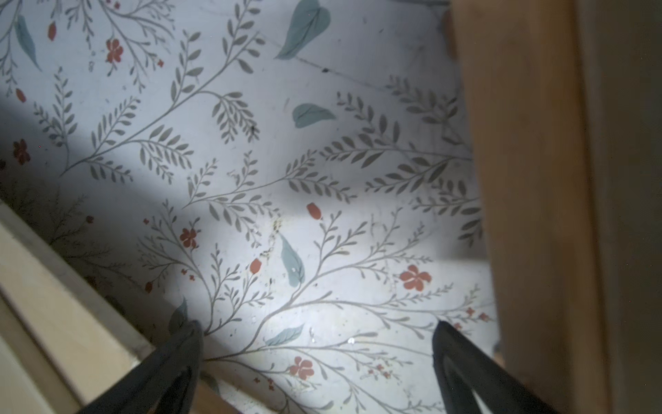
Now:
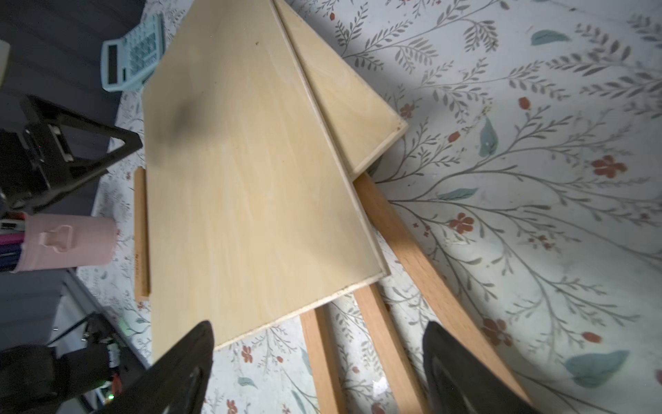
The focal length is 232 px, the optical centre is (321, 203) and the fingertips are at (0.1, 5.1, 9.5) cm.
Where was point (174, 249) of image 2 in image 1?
out of view
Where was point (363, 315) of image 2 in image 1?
out of view
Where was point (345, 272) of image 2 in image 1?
out of view
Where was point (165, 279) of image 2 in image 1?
out of view
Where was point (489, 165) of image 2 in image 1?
[304, 295]
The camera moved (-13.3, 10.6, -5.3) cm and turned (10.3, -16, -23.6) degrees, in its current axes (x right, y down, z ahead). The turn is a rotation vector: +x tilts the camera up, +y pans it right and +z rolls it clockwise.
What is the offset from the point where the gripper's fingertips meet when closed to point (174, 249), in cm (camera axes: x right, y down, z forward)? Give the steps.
Match in image 1: out of view, so can't triangulate
Depth by eye ≈ 28.1 cm
Right of the camera ≈ -17.7 cm
Down from the camera ≈ 5.2 cm
Offset = (right, down, depth) − fingertips = (-17.7, 5.2, 28.1) − (0.1, 5.1, 9.5) = (-17.8, 0.1, 18.6) cm
Between the fingers? no
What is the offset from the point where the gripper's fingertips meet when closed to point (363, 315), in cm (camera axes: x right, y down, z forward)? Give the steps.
Match in image 1: out of view, so can't triangulate
Depth by eye ≈ 20.4 cm
Right of the camera ≈ 3.8 cm
Down from the camera ≈ 9.2 cm
Offset = (right, down, depth) − fingertips = (3.8, 9.2, 20.4) − (0.1, 5.1, 9.5) = (3.7, 4.1, 10.9) cm
Between the fingers? no
